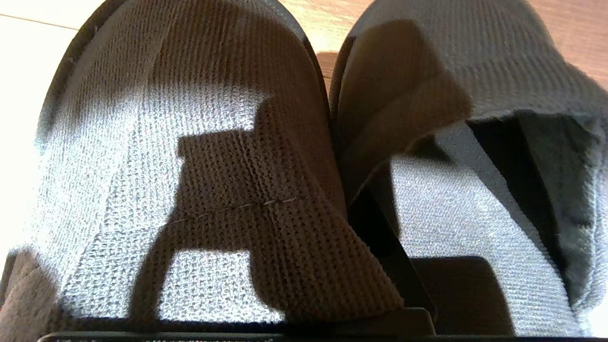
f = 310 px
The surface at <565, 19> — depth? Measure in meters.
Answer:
Around 0.260 meters.
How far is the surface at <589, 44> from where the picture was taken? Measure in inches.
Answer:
Looks like 10.4 inches.
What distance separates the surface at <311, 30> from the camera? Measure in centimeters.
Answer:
The camera is 25.0 centimeters from the surface at <311, 30>.
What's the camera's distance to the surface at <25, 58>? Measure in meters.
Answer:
Depth: 0.242 meters.
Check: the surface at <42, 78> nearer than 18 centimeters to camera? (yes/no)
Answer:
no
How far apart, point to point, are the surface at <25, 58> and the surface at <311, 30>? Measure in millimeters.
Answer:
Best guess: 229 millimeters.
